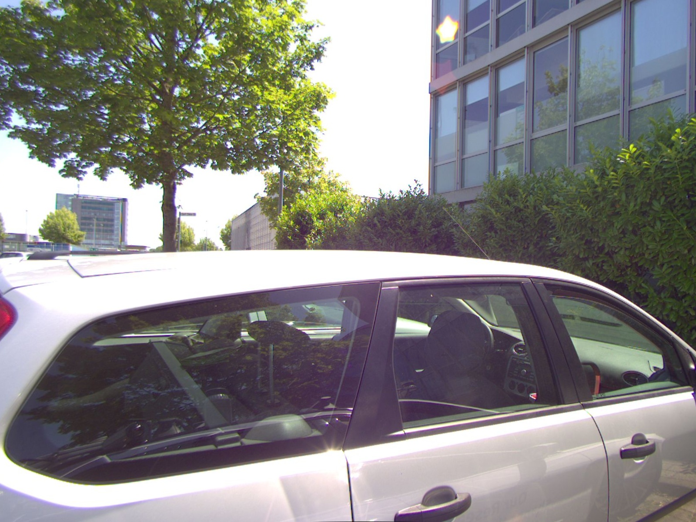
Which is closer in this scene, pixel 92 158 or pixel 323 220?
pixel 92 158

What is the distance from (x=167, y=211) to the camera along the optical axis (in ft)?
30.4

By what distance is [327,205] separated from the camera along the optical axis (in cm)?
1319

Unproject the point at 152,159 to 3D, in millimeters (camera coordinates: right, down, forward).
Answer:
(-4623, -2324, 10442)

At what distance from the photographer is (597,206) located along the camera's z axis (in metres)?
5.12

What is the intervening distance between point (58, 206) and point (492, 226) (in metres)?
87.2

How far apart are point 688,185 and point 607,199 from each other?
0.84 metres

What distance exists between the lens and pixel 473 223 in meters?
7.76

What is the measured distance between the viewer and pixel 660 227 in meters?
4.54

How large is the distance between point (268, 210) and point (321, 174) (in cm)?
324

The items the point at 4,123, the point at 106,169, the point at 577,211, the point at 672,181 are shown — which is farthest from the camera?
the point at 106,169

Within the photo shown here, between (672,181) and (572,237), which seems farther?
(572,237)

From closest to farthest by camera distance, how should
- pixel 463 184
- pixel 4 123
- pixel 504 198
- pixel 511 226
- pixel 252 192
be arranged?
pixel 511 226 < pixel 504 198 < pixel 4 123 < pixel 463 184 < pixel 252 192

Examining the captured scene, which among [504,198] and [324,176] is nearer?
[504,198]

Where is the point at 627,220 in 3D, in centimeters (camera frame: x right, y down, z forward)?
(323, -45, 479)

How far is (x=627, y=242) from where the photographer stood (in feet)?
15.7

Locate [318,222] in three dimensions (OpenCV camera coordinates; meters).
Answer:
(-0.80, -1.01, 11.81)

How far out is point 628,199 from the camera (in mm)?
4879

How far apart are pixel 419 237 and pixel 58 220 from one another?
273 ft

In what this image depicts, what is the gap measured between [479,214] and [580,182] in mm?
2484

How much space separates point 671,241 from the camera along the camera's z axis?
444 centimetres

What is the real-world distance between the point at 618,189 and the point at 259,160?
293 inches

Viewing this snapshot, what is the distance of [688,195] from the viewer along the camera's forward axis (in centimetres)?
432
